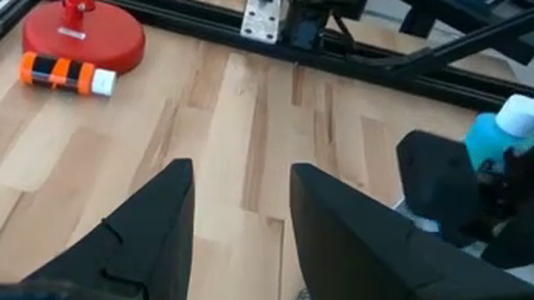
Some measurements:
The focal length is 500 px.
(1) Suppose the white cap seen at (525,110) gets nudged to the right in the picture; would it end up more centred?
Solution: no
(2) Suppose you trimmed away the left half of the picture. Would most of the white cap seen at (525,110) remain?
Solution: yes
